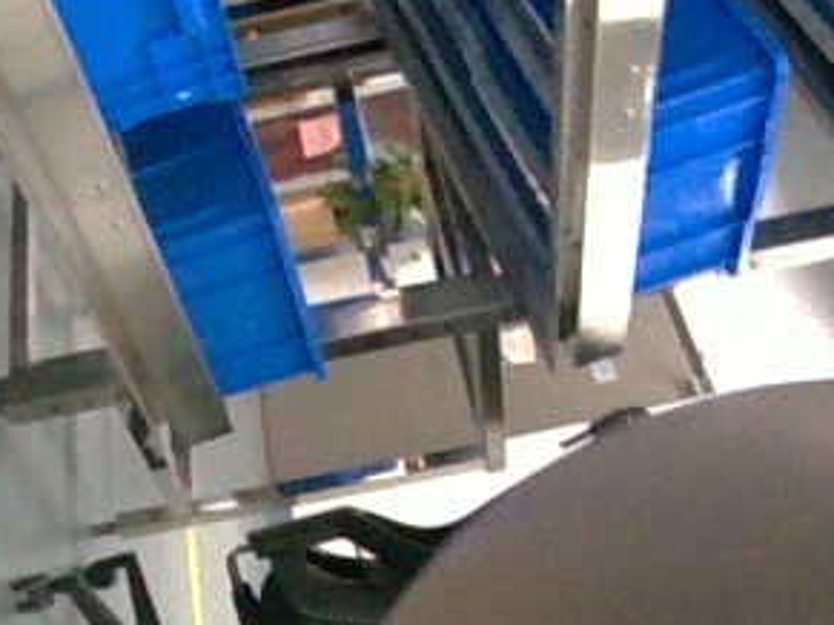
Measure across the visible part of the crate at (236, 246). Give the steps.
Physical span ≈ 14.7 cm
Endpoints: (170, 270), (286, 229)
Span in the image = √((286 - 170)² + (270 - 229)²) = 123 px
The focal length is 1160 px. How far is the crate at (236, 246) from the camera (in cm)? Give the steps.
Depth = focal length × physical span / span in the image = 1160 × 14.7 / 123 = 138.6 cm
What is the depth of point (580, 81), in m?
1.177
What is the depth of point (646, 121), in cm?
122.9
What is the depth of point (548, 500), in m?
0.106
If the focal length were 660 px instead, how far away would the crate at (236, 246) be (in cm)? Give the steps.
Depth = focal length × physical span / span in the image = 660 × 14.7 / 123 = 78.9 cm
